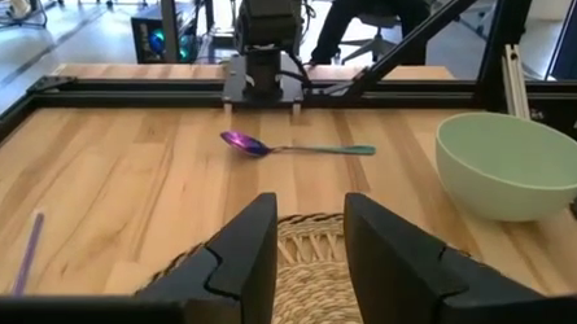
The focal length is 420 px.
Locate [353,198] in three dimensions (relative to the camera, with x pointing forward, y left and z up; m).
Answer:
(0.102, -0.015, -0.009)

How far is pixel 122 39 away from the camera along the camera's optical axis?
12.352ft

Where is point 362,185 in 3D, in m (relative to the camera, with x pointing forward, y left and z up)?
(0.514, -0.089, -0.029)

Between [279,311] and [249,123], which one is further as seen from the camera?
[249,123]

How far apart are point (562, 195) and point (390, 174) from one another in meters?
0.188

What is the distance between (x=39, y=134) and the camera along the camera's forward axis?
0.596m

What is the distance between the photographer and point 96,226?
1.449 feet

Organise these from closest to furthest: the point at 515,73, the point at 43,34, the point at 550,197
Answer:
the point at 550,197, the point at 515,73, the point at 43,34

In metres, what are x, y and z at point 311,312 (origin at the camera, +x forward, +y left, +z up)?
(0.357, -0.019, -0.126)

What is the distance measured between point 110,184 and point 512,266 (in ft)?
1.462

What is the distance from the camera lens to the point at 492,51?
641mm

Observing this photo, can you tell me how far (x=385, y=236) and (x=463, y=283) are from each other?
0.062 ft

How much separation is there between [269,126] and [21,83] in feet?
9.786

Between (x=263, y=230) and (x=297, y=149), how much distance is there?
49.9cm

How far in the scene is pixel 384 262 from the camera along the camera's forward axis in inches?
3.10

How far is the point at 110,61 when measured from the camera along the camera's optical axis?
3.331 meters

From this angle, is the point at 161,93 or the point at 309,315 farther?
the point at 161,93

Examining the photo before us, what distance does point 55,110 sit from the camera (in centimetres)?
66.0

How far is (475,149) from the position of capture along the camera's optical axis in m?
0.514

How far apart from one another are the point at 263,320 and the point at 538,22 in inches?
169.92

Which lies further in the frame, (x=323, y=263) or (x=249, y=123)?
(x=249, y=123)

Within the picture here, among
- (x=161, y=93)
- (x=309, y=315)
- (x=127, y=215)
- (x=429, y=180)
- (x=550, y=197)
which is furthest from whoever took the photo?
(x=161, y=93)

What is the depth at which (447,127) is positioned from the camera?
0.499m
